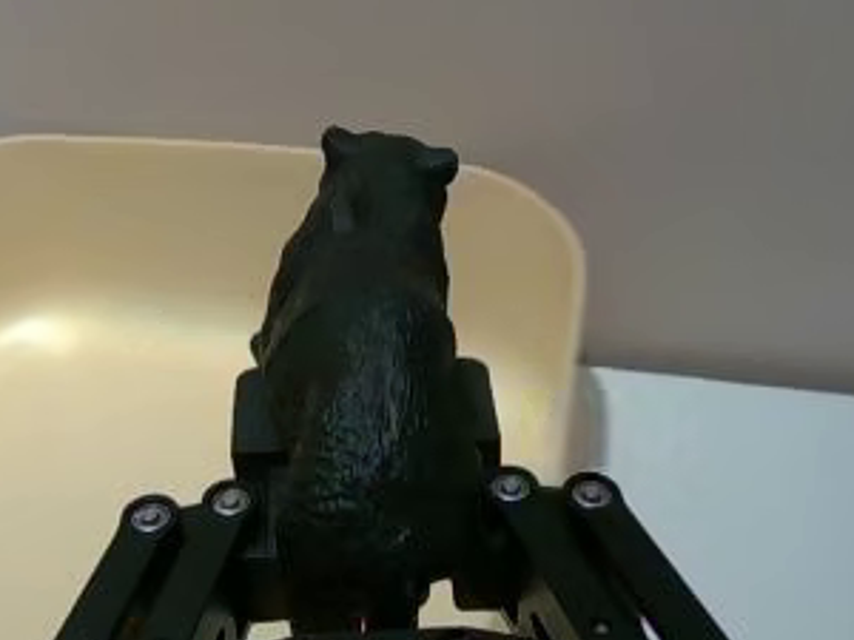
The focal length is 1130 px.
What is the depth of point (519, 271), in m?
0.342
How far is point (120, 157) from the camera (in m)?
0.375
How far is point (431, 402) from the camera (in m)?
0.152
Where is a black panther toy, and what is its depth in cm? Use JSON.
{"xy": [354, 317], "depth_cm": 15.8}
